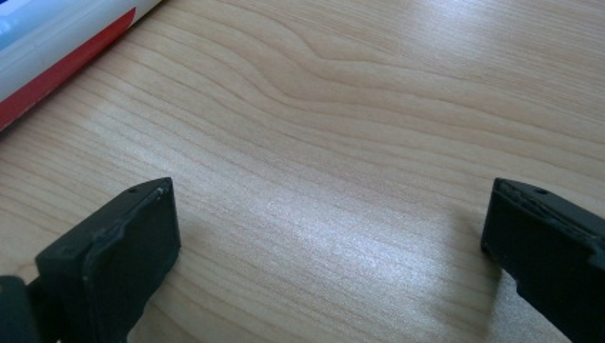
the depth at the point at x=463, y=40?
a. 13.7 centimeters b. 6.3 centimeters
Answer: a. 13.7 centimeters
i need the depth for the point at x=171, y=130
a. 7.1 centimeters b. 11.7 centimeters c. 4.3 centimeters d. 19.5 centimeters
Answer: b. 11.7 centimeters
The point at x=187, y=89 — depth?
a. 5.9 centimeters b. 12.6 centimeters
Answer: b. 12.6 centimeters
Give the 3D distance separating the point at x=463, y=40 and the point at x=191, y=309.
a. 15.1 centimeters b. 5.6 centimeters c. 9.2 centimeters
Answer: a. 15.1 centimeters
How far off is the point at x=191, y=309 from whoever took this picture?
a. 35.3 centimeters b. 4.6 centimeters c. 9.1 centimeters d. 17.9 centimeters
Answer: c. 9.1 centimeters
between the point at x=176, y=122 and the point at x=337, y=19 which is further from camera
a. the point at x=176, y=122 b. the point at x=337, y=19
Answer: b. the point at x=337, y=19
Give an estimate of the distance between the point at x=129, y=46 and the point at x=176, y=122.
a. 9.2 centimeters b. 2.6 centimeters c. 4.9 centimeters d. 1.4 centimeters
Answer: c. 4.9 centimeters
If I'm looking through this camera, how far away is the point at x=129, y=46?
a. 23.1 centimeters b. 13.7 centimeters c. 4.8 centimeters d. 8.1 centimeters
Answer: b. 13.7 centimeters
